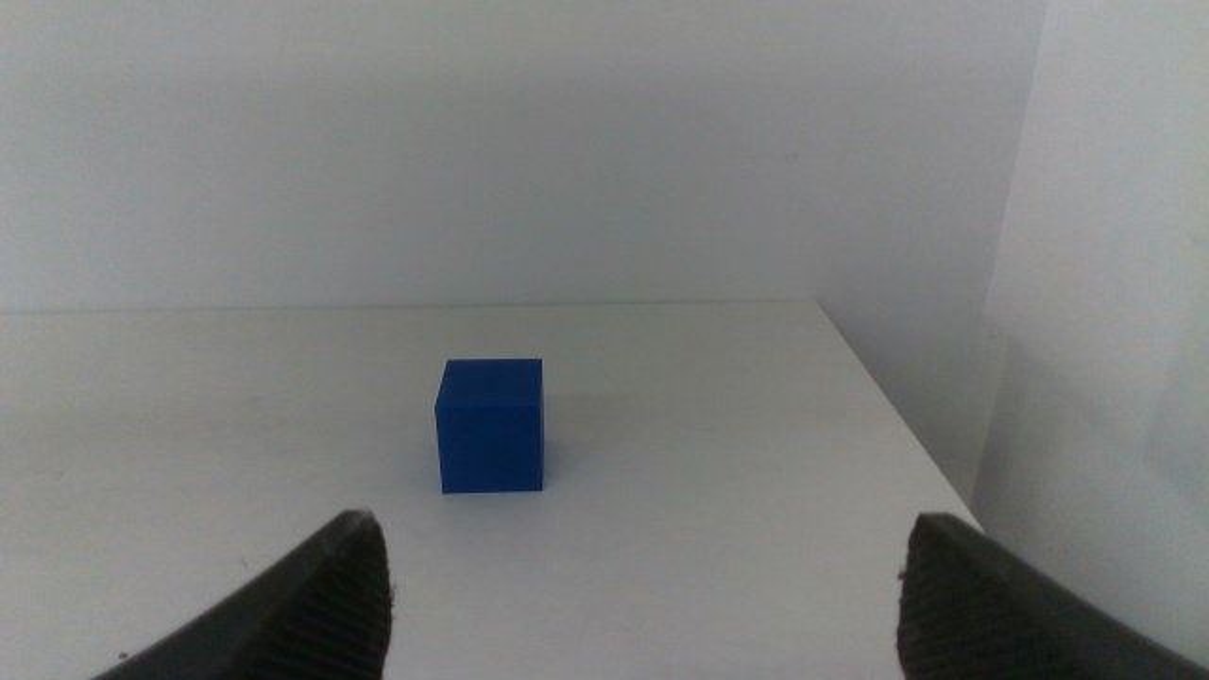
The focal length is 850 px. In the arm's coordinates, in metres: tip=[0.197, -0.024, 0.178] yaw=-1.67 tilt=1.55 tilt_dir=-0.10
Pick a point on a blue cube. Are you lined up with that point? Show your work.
Blue cube: pixel (488, 399)
Where the gripper would land if lowered straight down: below the picture
Gap right in the picture ≈ -0.062 m
Gap up in the picture ≈ 0.272 m
Picture right, in the arm's axes = (cos(yaw), sin(yaw)) = (cos(-1.67), sin(-1.67)) = (-0.099, -0.995)
Picture up, in the arm's axes = (-sin(yaw), cos(yaw)) = (0.995, -0.099)
Move = gap right × picture right + gap up × picture up = -0.062 × (-0.099, -0.995) + 0.272 × (0.995, -0.099) = (0.277, 0.035) m
Goal = tip + move = (0.197, -0.024) + (0.277, 0.035) = (0.474, 0.011) m
Length of the move = √(0.277² + 0.035²) = 0.279 m
Lined up (within 0.02 m)? 0.279 ≥ 0.02, so no
